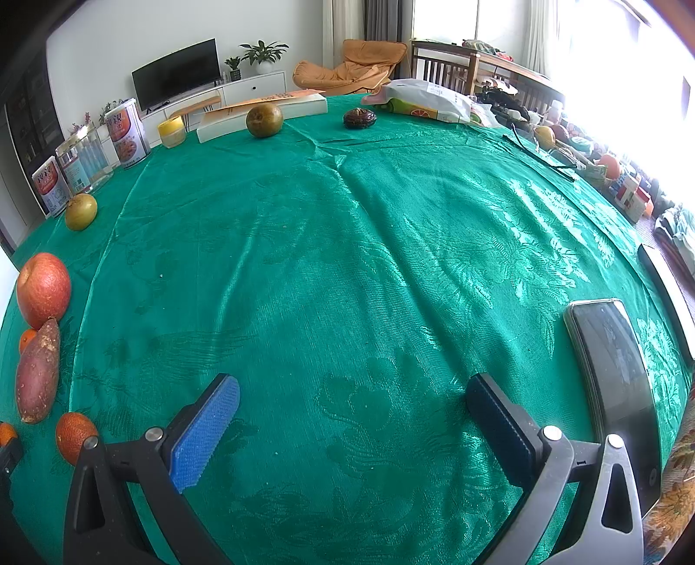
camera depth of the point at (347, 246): 16.1 centimetres
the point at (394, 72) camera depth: 160.6 centimetres
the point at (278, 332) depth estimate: 12.7 centimetres
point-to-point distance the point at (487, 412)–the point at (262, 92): 285.2 centimetres
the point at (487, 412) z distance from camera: 8.6 centimetres
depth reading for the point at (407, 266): 15.0 centimetres
